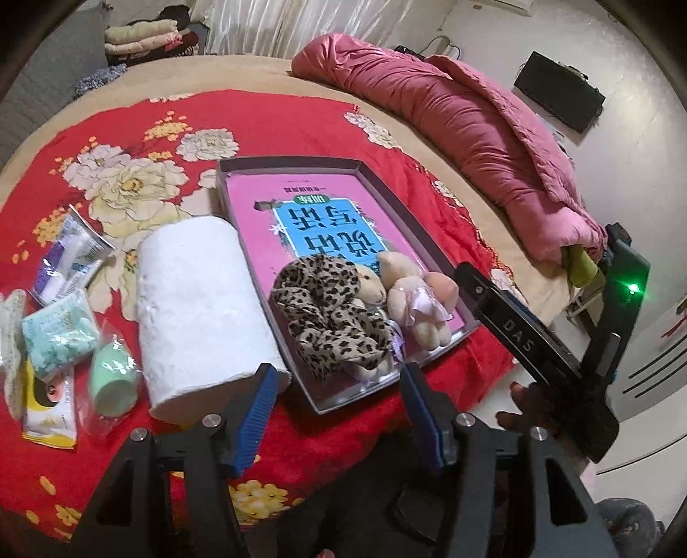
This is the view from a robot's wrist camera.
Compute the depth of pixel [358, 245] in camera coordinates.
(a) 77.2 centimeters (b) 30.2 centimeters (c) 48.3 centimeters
b
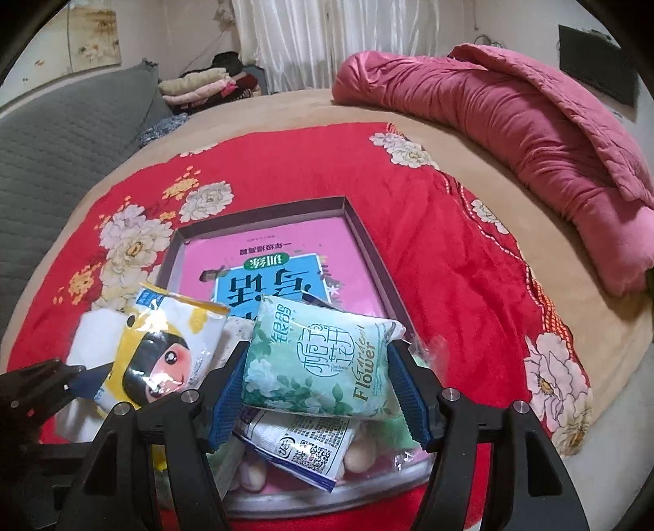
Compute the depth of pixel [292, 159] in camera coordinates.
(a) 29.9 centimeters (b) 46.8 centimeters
b
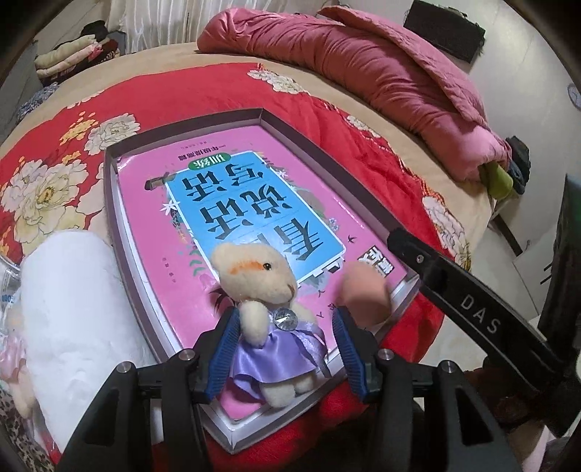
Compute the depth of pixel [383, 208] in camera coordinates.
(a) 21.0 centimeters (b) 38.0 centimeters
a
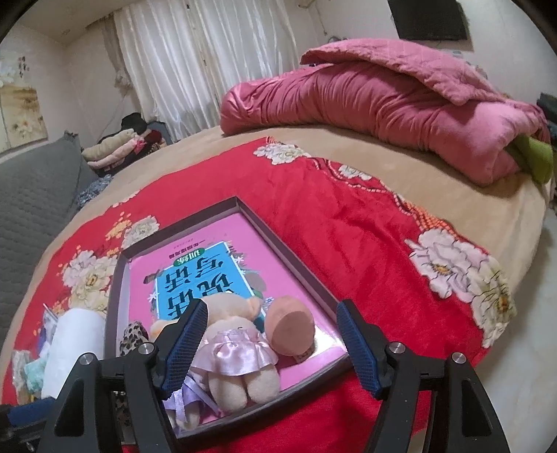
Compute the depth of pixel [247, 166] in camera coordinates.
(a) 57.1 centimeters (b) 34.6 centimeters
a
